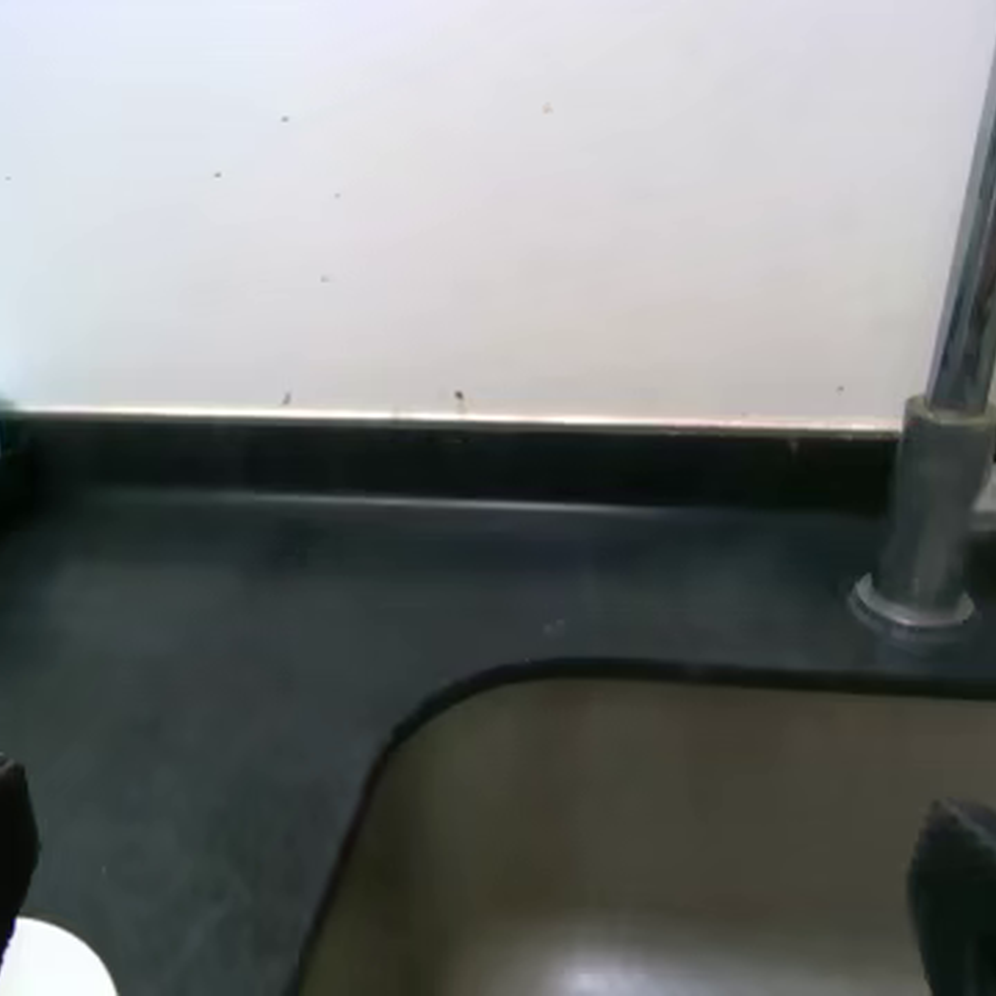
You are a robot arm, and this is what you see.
Where would the faucet land, top or bottom, once the image is given a quarter-turn counterclockwise?
top

Which side edge of the image, right or left, would the faucet reach first if pushed sideways along the shortest route out?
right

